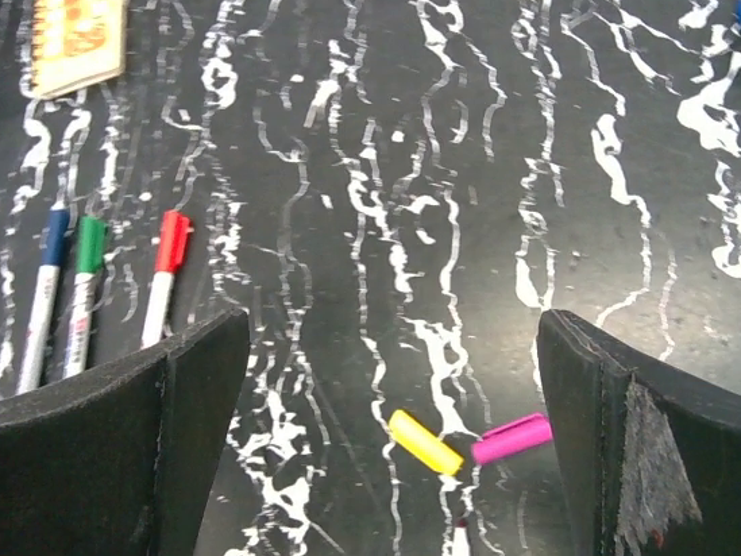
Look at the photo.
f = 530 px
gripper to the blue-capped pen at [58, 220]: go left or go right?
left
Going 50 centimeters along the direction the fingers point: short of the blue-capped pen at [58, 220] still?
no
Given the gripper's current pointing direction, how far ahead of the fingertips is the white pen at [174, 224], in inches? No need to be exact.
6 inches
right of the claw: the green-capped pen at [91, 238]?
no
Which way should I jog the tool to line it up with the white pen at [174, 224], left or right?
left
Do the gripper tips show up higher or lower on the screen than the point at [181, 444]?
higher
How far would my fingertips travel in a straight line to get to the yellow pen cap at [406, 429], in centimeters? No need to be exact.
14 centimeters
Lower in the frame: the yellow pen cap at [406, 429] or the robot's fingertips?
the yellow pen cap at [406, 429]
